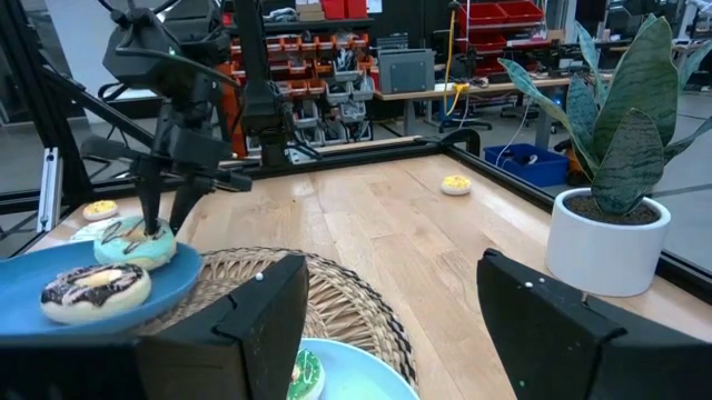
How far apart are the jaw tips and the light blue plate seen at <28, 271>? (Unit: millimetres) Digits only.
438

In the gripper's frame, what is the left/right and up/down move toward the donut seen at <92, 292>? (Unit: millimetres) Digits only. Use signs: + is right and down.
(-241, 125)

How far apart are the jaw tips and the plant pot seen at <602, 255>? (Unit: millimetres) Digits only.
306

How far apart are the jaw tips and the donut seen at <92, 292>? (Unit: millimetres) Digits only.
318

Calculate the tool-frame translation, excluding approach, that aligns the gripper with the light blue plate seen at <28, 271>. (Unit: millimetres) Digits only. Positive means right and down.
(-351, 139)

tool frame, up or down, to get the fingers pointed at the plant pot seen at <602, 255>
down

